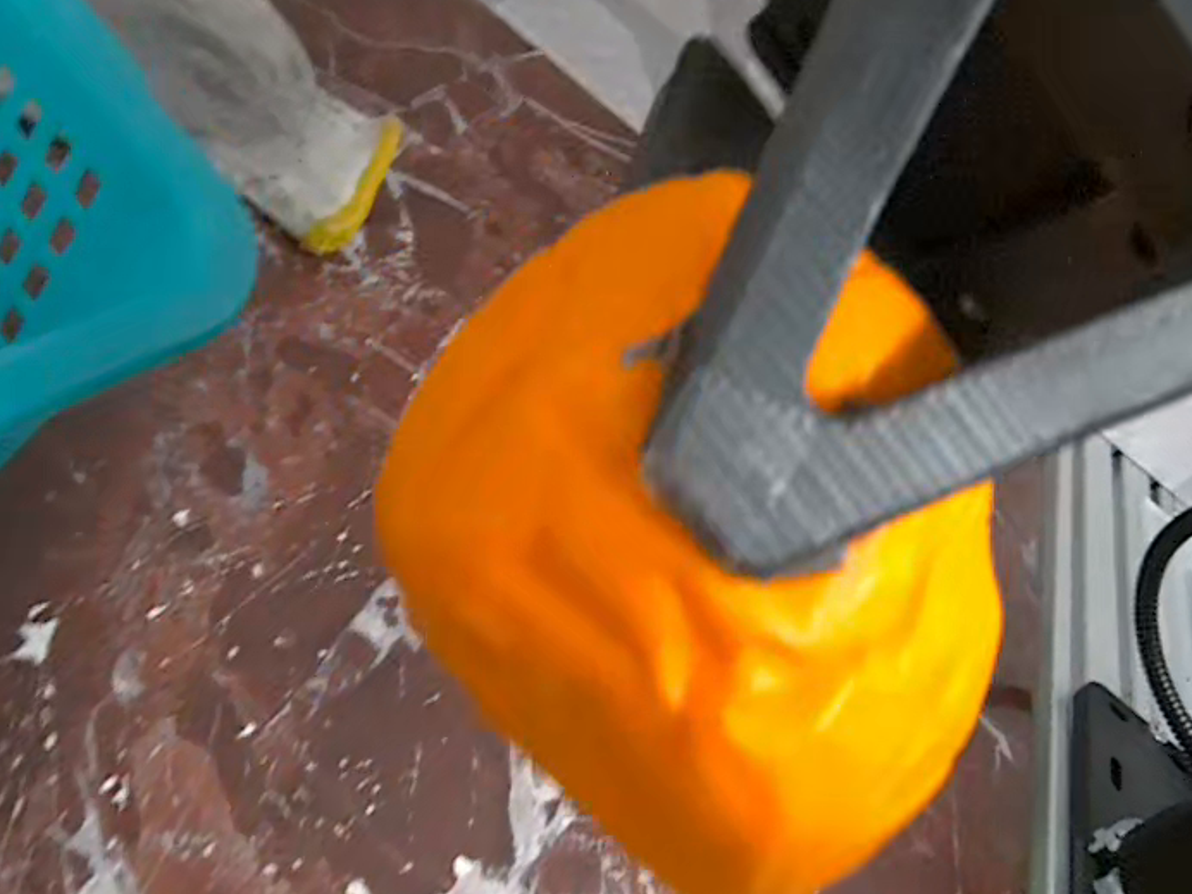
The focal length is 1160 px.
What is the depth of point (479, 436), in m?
0.109
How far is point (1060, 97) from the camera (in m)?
0.117
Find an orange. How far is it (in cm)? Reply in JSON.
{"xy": [745, 720], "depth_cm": 10.2}
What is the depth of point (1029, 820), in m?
0.452
